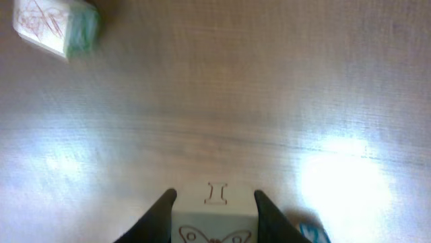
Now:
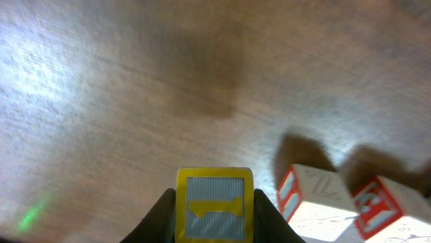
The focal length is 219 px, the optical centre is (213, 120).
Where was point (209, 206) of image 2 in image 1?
out of view
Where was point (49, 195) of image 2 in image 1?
out of view
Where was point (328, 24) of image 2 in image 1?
[146, 183]
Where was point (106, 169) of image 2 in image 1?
out of view
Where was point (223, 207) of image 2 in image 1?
out of view
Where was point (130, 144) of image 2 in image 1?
out of view
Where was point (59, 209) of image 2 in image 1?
out of view
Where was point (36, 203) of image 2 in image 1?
out of view
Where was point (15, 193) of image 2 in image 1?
out of view
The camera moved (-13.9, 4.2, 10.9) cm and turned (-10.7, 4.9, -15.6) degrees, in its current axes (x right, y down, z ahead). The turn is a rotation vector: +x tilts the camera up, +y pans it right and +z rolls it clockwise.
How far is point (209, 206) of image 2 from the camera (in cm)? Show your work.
Same point in image 1: out of view, so can't triangulate
Estimated depth ≈ 7.8 cm
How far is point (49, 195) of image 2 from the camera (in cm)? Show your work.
Same point in image 1: out of view, so can't triangulate
Estimated depth ≈ 18.3 cm
